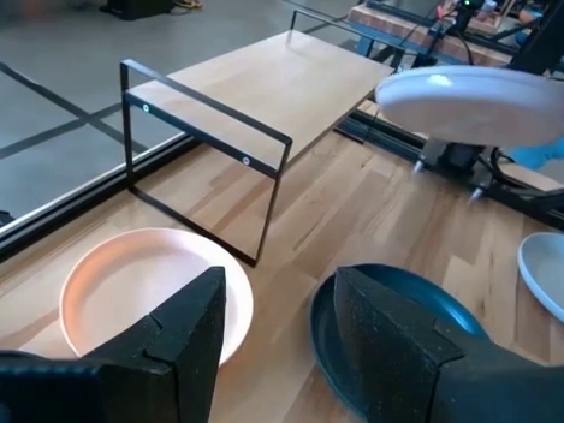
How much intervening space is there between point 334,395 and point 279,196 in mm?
292

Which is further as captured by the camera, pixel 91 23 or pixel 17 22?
pixel 91 23

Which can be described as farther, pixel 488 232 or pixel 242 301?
pixel 488 232

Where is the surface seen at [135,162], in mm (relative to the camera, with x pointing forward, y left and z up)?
(522, 203, 67)

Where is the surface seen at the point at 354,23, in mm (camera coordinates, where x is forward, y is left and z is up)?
(1701, -305, 806)

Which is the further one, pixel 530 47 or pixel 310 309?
pixel 530 47

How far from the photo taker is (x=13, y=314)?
0.347m

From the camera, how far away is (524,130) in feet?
1.178

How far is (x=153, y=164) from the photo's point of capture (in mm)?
545

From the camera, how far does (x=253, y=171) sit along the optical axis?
611 millimetres

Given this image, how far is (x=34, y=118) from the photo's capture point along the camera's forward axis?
6.652 feet

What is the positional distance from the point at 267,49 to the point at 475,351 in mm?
601

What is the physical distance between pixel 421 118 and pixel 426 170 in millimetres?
374

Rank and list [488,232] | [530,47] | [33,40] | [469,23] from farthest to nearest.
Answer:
[33,40]
[469,23]
[488,232]
[530,47]

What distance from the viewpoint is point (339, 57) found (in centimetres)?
64.5

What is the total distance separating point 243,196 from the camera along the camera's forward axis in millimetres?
559

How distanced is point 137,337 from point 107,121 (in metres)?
2.371

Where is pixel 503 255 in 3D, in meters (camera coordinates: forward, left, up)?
(0.599, -0.325, -0.065)

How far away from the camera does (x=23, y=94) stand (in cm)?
217.3

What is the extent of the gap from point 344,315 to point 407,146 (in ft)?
2.332

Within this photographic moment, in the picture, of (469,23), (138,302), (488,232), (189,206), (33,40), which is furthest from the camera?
(33,40)

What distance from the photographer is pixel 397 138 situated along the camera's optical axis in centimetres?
77.7

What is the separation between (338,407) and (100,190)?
36.9 centimetres
